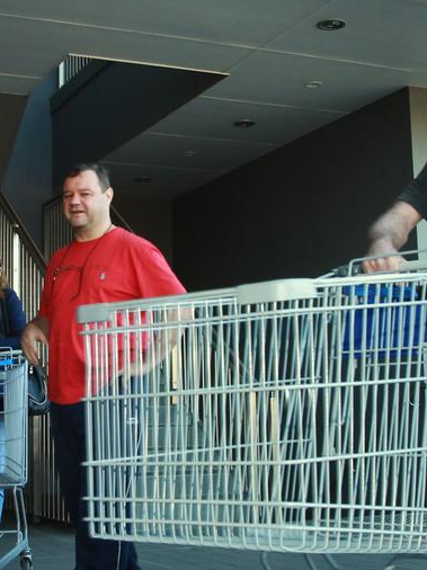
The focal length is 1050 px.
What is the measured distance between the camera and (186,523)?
2.35 meters

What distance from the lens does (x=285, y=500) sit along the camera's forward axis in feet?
8.00

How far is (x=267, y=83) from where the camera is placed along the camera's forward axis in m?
9.35

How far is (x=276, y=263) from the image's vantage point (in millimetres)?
11735

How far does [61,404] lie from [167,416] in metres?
2.21

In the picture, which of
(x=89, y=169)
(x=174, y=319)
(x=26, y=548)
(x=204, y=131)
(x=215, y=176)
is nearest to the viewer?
(x=174, y=319)

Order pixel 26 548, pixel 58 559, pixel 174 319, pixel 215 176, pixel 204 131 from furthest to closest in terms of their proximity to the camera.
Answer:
pixel 215 176, pixel 204 131, pixel 58 559, pixel 26 548, pixel 174 319

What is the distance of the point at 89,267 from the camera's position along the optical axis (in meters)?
4.65

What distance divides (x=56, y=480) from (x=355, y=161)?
4197 mm

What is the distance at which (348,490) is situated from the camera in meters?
2.36

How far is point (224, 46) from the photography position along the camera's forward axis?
8.42 metres

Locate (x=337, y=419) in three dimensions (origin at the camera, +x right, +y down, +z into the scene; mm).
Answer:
(279, 303, 2349)

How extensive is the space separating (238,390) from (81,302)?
91.8 inches

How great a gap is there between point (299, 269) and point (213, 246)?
203 centimetres

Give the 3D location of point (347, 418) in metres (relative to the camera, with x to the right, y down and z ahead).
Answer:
(0.30, 0.30, 2.37)

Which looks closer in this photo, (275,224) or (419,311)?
(419,311)

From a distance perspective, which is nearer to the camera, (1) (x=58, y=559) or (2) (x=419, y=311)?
(2) (x=419, y=311)

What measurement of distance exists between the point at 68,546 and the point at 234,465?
217 inches

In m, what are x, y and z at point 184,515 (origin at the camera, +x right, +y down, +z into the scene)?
(-0.07, 0.52, 2.39)

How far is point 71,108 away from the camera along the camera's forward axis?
512 inches

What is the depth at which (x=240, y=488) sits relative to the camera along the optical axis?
2.31m

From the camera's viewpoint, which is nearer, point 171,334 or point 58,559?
point 171,334

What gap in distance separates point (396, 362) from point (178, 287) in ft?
6.80
